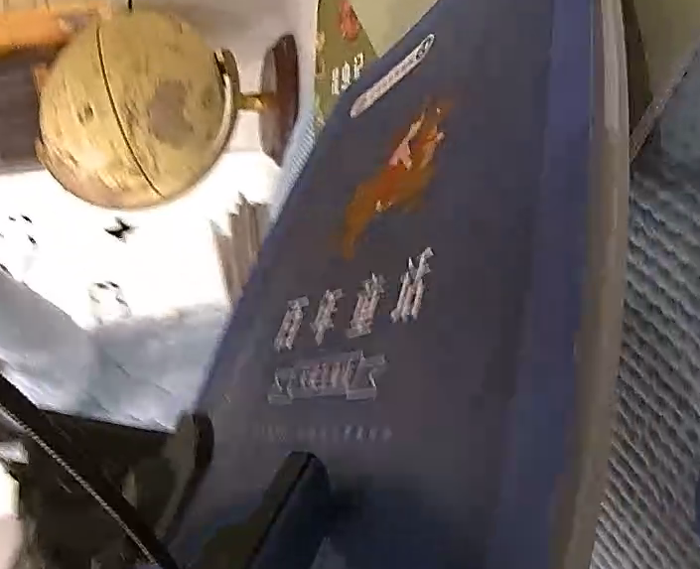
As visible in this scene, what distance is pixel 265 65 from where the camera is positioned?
0.617m

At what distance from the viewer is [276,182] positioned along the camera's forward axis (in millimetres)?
700

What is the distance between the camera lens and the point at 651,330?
5.45 inches

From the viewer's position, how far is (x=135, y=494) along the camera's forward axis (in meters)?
0.166

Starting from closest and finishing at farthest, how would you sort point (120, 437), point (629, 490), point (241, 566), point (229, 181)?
point (241, 566) < point (629, 490) < point (120, 437) < point (229, 181)

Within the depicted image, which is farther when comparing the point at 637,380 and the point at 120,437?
the point at 120,437

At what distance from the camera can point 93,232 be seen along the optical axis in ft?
6.344

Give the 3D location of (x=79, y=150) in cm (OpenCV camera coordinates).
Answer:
(-24.9, -11.8, 50.7)

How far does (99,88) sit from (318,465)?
1.566 feet

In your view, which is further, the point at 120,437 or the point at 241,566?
the point at 120,437

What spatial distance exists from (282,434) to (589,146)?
0.098m

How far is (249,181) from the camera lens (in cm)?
92.2

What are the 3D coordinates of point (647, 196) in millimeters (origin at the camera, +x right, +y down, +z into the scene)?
(71, -22, 135)

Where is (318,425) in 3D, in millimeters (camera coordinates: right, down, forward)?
(-8, 31, 133)

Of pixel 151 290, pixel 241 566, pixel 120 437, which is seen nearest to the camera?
pixel 241 566

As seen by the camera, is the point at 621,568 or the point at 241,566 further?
the point at 621,568

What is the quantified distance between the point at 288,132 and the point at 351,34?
0.234 metres

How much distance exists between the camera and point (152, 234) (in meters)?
1.985

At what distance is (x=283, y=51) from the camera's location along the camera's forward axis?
57.5 centimetres

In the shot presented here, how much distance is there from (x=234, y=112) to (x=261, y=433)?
0.496 meters

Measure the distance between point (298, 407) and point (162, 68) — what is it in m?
0.447

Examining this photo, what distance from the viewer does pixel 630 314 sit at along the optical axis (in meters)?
0.145

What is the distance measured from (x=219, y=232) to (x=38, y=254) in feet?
4.865
